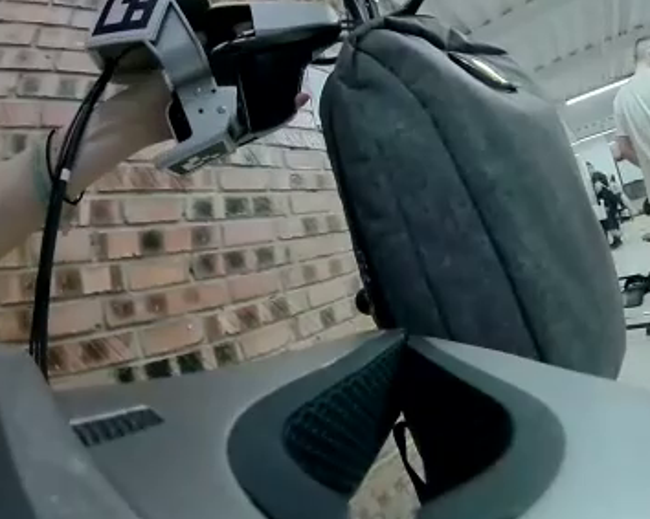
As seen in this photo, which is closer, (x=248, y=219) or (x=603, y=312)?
(x=603, y=312)

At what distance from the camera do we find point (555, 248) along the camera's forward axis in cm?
12.2

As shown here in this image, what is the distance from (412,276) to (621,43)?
447.0 centimetres

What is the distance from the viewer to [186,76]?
6.26 inches

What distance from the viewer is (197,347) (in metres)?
0.557

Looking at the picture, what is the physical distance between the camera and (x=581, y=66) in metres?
1.933

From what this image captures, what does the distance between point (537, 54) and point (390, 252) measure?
3886 mm

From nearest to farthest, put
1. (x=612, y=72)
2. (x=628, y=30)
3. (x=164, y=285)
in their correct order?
(x=164, y=285) < (x=628, y=30) < (x=612, y=72)

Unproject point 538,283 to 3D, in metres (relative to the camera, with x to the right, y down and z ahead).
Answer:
(0.110, 0.018, 0.119)

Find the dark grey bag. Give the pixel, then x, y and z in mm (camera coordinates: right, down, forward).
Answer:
(472, 211), at (75, -23, 127)

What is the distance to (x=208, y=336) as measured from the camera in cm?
57.1

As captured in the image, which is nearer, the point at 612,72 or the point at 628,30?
the point at 628,30

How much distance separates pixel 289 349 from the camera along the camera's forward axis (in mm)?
661

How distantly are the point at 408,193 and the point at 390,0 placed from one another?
1731mm

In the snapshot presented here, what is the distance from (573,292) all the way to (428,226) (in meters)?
0.098

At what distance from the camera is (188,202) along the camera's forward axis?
1.887ft

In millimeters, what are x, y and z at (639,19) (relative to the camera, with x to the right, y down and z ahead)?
(3326, -2578, 976)

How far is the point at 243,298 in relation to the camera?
62.1 cm
